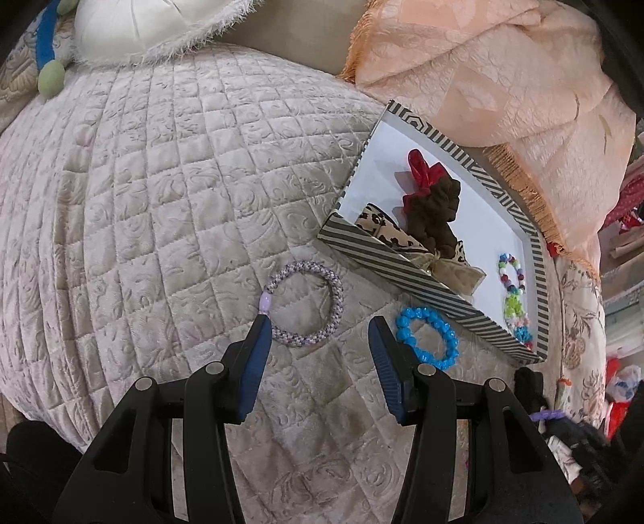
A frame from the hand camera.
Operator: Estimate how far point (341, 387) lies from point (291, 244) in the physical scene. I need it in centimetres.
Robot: 10.6 centimetres
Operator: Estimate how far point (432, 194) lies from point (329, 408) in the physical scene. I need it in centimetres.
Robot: 18.0 centimetres
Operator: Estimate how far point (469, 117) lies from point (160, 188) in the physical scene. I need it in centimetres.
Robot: 42.7 centimetres
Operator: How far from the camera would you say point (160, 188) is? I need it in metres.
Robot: 0.158 metres
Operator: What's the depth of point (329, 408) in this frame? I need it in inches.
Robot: 5.5 inches
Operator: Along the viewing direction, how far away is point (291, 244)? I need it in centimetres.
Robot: 17.9 centimetres
